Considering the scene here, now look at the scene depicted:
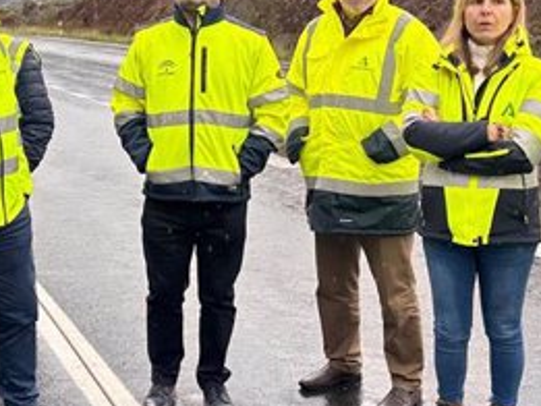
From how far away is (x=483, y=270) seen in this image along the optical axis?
172 inches

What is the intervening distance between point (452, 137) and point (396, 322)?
116cm

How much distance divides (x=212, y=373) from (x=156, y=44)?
155 centimetres

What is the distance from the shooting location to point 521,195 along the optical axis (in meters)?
4.20

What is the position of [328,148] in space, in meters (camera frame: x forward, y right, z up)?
(4.89, 0.27, 0.25)

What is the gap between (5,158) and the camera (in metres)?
4.46

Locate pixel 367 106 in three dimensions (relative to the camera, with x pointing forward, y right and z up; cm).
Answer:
(477, 44, 44)

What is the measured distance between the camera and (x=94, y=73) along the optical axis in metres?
22.6

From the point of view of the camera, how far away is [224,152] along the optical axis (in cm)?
475

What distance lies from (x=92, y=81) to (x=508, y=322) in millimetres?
17222

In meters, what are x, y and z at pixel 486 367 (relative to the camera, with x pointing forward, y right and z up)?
(5.58, 1.12, -0.86)

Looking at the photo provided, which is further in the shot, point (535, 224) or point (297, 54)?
point (297, 54)

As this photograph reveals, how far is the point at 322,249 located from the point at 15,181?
1527 mm

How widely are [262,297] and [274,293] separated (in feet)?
0.40

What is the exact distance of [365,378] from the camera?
542 cm

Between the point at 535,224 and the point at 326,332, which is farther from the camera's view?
the point at 326,332

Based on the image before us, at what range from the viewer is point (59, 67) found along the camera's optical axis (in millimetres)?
24505

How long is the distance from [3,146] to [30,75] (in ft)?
2.39

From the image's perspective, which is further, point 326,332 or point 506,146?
point 326,332

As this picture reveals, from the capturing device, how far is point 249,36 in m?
4.82
